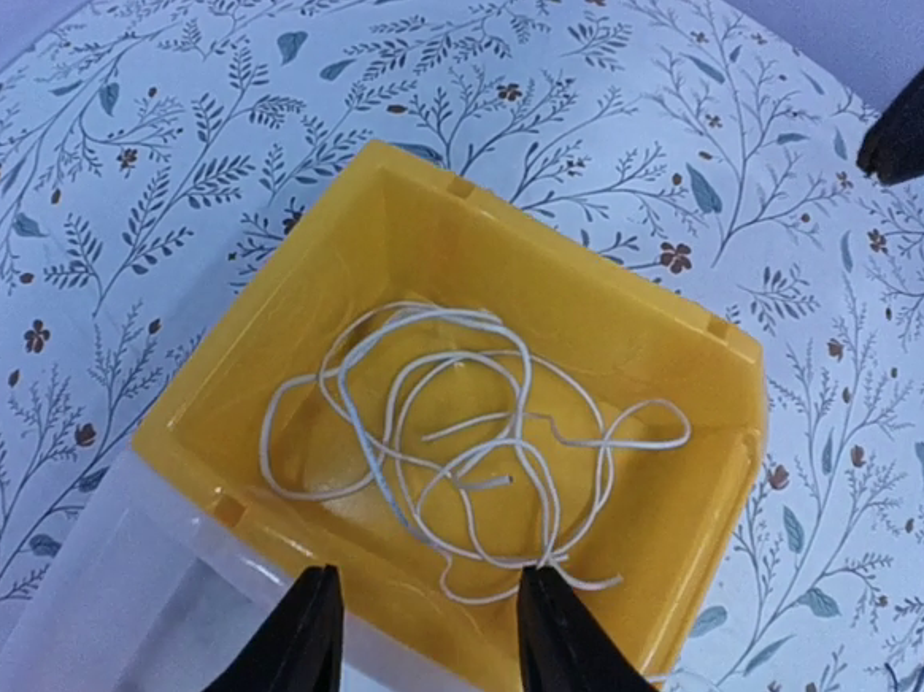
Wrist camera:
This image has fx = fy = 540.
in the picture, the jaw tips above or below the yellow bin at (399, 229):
Below.
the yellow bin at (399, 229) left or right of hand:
Left.
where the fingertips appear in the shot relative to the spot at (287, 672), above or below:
Above.
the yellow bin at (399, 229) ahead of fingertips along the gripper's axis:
0.114 metres.
